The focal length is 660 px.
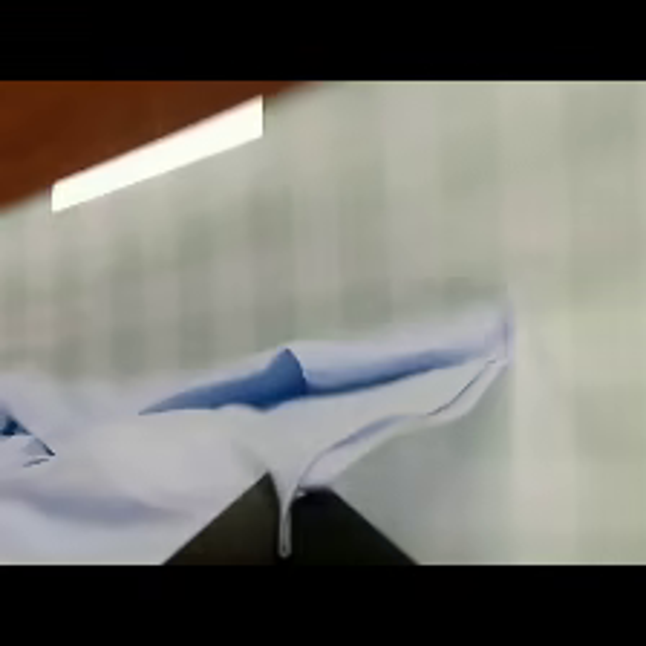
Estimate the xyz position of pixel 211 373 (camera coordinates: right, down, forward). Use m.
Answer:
(-0.056, 0.012, 0.540)

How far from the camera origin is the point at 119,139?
1.978 feet

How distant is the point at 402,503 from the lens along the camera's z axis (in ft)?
1.510

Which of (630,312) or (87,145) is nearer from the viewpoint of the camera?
(630,312)

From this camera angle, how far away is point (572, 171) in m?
0.400

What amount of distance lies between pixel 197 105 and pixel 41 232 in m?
0.219

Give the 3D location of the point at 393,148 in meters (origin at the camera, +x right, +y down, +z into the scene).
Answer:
(0.079, -0.146, 0.459)

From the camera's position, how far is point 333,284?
19.34 inches

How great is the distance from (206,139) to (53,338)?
247 mm

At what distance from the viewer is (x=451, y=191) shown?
43.9cm

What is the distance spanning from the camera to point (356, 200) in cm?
47.6

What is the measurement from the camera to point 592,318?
0.401 meters

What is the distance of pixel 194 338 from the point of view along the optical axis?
21.96 inches

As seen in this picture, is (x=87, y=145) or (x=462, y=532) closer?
(x=462, y=532)

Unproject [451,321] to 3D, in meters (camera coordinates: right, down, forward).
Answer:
(0.115, -0.025, 0.444)

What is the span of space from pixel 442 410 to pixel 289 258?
0.541 ft

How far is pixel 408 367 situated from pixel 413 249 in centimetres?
8.2

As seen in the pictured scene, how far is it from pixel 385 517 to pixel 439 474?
5.0 centimetres

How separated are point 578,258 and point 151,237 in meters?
0.349

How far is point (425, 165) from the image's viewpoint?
44.7 cm
